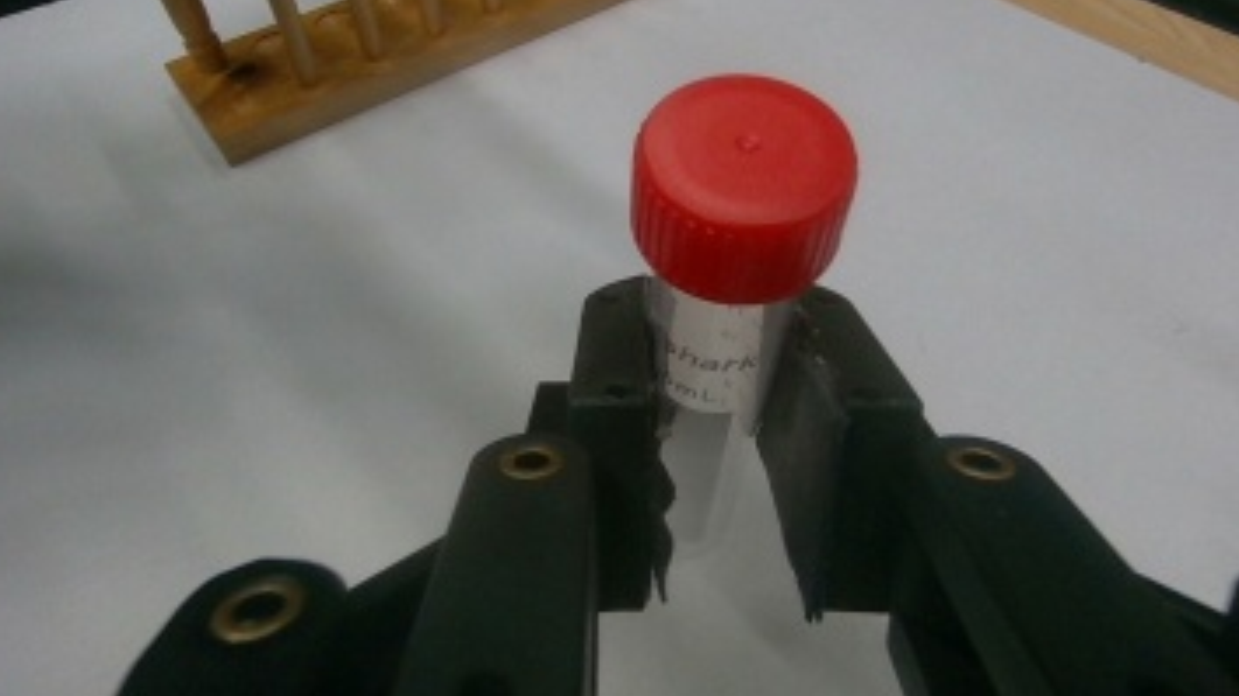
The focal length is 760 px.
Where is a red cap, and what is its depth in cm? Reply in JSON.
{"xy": [743, 159], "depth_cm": 6.1}
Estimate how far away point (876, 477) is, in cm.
7.5
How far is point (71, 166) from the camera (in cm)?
31.3
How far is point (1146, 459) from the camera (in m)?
0.227
